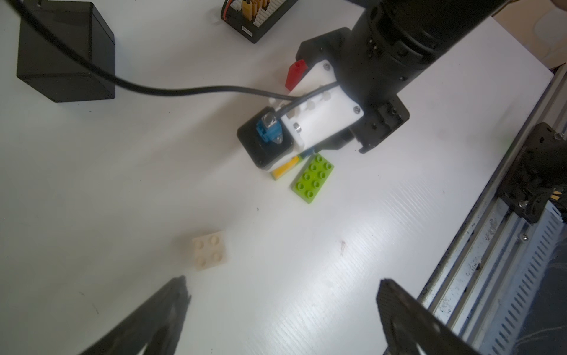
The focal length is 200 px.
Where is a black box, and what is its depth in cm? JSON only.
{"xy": [73, 20], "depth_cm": 23.2}
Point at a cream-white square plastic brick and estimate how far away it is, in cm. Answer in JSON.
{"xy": [207, 245], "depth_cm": 20.4}
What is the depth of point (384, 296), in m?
0.089
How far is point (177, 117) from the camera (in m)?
0.272
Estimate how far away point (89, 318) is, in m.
0.205
